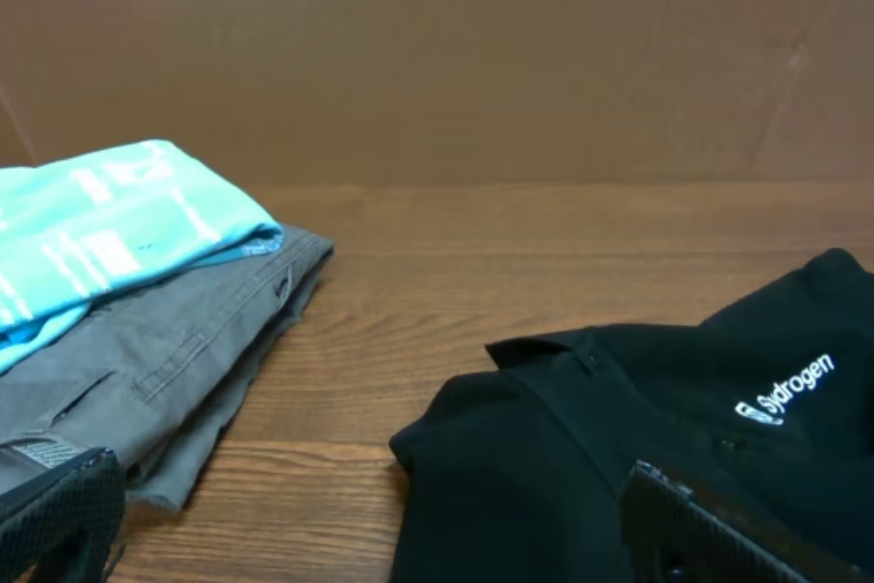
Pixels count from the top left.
Input: left or right for the grey garment near [133, 389]
A: left
B: right
Output: A
Input: How far forward must the end effector still travel before its fingertips draw even with the grey garment near [133, 389]?
A: 126 mm
B: 385 mm
C: 220 mm
Output: A
